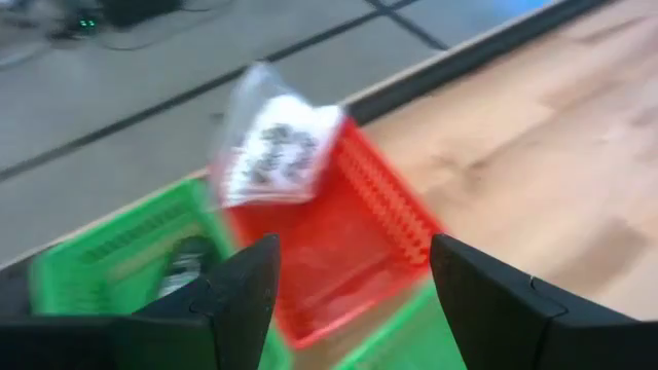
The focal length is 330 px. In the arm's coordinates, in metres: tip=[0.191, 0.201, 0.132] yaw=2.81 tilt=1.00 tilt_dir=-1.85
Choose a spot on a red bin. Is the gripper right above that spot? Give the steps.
Red bin: pixel (360, 242)
Where the gripper would land: (366, 344)
Error right in the picture ≈ 0.001 m
Error up in the picture ≈ 0.074 m
Picture right, in the arm's axes = (cos(yaw), sin(yaw)) = (cos(2.81), sin(2.81)) = (-0.946, 0.326)
Picture up, in the arm's axes = (-sin(yaw), cos(yaw)) = (-0.326, -0.946)
Move = error right × picture right + error up × picture up = 0.001 × (-0.946, 0.326) + 0.074 × (-0.326, -0.946) = (-0.025, -0.070) m
Goal = tip + move = (0.191, 0.201) + (-0.025, -0.070) = (0.166, 0.131) m
Length of the move = √((-0.025)² + (-0.070)²) = 0.074 m
Lined up (within 0.02 m)? 0.074 ≥ 0.02, so no
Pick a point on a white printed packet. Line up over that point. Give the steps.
White printed packet: pixel (272, 149)
Where the gripper would land: (366, 344)
Error right in the picture ≈ -0.053 m
Error up in the picture ≈ 0.101 m
Picture right, in the arm's axes = (cos(yaw), sin(yaw)) = (cos(2.81), sin(2.81)) = (-0.946, 0.326)
Picture up, in the arm's axes = (-sin(yaw), cos(yaw)) = (-0.326, -0.946)
Move = error right × picture right + error up × picture up = -0.053 × (-0.946, 0.326) + 0.101 × (-0.326, -0.946) = (0.017, -0.113) m
Goal = tip + move = (0.191, 0.201) + (0.017, -0.113) = (0.208, 0.088) m
Length of the move = √(0.017² + (-0.113)²) = 0.114 m
Lined up before the move (within 0.02 m)? 0.114 ≥ 0.02, so no
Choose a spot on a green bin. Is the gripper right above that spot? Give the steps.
Green bin: pixel (113, 257)
Where the gripper would land: (366, 344)
Error right in the picture ≈ -0.180 m
Error up in the picture ≈ 0.056 m
Picture right, in the arm's axes = (cos(yaw), sin(yaw)) = (cos(2.81), sin(2.81)) = (-0.946, 0.326)
Picture up, in the arm's axes = (-sin(yaw), cos(yaw)) = (-0.326, -0.946)
Move = error right × picture right + error up × picture up = -0.180 × (-0.946, 0.326) + 0.056 × (-0.326, -0.946) = (0.152, -0.112) m
Goal = tip + move = (0.191, 0.201) + (0.152, -0.112) = (0.343, 0.089) m
Length of the move = √(0.152² + (-0.112)²) = 0.189 m
Lined up (within 0.02 m)? 0.189 ≥ 0.02, so no
